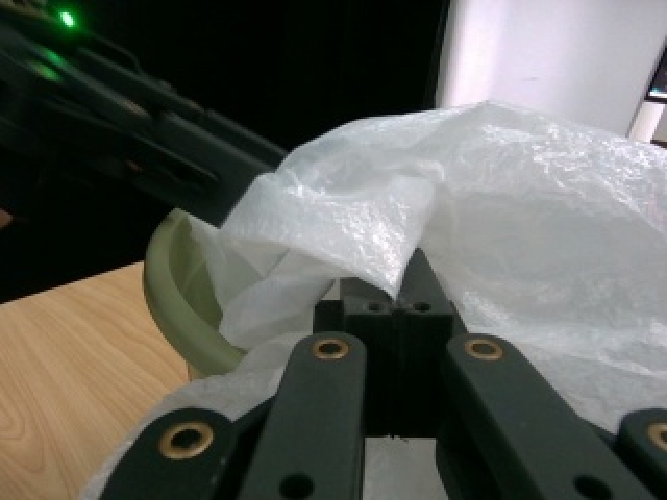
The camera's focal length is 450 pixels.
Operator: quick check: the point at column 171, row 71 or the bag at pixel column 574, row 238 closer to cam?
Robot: bag at pixel column 574, row 238
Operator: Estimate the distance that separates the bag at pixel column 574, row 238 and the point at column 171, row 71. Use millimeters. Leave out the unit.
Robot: 1266
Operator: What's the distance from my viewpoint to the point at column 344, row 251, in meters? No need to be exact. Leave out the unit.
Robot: 0.10
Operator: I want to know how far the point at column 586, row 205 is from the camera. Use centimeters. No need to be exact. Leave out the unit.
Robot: 13
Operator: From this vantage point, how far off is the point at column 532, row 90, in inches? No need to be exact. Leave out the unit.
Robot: 66
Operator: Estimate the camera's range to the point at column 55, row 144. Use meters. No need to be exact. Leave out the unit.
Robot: 0.13
